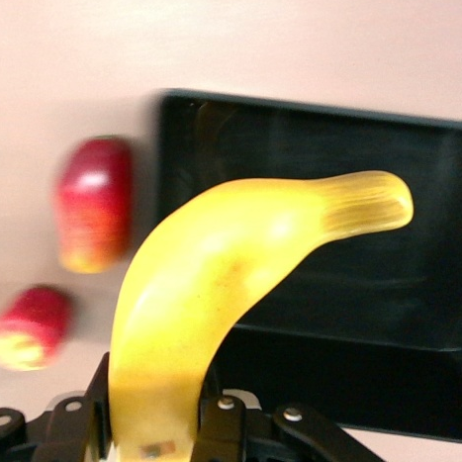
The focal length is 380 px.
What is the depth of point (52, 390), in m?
0.460
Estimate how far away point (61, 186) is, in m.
0.299
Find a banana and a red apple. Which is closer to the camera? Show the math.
Banana: at (228, 246), depth ~ 10.6 cm
Red apple: at (94, 189), depth ~ 28.6 cm
Depths: 10.6 < 28.6
Answer: banana
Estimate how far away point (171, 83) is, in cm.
30.2
